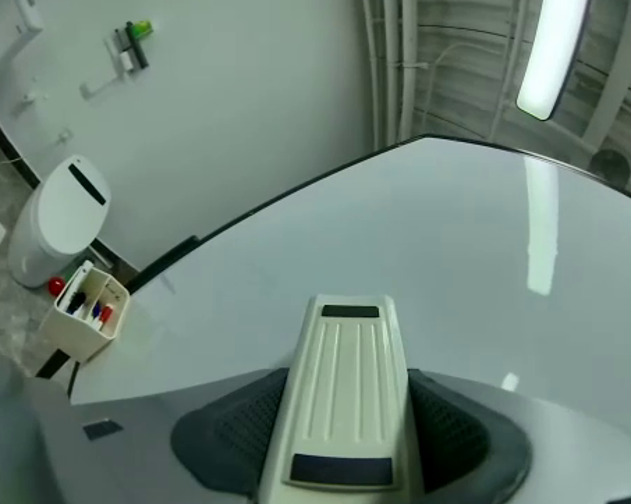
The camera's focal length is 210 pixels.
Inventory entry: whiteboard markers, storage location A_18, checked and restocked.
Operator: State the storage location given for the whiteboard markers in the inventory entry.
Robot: The storage location given is A_18.
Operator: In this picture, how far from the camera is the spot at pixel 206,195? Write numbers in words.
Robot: One hundred sixty-eight centimetres.
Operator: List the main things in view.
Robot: White board, container of pens, white bin, ceiling light, pipes, ridged pale object
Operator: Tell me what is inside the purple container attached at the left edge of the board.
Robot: The container is off-white, not purple, and it holds some pens or markers.
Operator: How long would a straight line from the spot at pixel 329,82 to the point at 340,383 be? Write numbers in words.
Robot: Two hundred five centimetres.
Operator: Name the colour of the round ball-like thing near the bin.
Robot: Red
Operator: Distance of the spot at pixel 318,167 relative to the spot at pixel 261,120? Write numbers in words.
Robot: Seventy centimetres.
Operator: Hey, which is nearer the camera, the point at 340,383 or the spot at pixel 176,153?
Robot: The point at 340,383.
